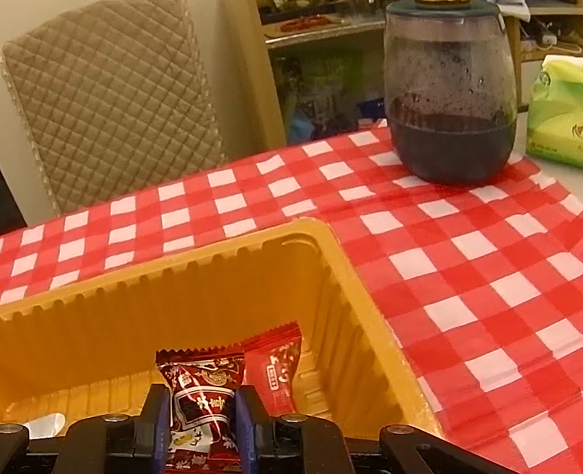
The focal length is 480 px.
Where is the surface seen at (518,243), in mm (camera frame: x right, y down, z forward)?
(178, 2, 349)

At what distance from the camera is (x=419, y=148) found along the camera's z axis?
421 millimetres

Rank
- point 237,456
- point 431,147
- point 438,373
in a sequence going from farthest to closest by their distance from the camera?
point 431,147 > point 438,373 > point 237,456

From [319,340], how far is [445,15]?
0.915 ft

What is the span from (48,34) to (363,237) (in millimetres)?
870

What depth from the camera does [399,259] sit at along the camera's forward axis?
0.35 meters

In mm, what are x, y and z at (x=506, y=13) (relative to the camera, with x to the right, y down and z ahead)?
(496, -498, 925)

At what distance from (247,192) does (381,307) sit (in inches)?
8.42

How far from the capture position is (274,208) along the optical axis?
17.43 inches

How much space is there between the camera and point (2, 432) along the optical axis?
78mm

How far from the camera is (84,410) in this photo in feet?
0.90

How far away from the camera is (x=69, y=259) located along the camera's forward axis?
0.43 m

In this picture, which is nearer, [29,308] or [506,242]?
[29,308]

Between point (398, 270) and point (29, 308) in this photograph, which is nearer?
point (29, 308)

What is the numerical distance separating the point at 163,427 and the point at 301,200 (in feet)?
1.17

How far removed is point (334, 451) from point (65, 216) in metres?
0.49

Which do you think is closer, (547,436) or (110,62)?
(547,436)

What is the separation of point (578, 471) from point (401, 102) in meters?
0.32

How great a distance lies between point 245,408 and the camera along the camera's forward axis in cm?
11.4

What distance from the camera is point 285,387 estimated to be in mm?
238

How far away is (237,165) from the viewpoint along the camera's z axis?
532 millimetres

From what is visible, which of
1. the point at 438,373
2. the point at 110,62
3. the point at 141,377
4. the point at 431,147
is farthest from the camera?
the point at 110,62

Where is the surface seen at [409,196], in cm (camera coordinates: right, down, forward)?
(10.6, -3.6, 42.4)
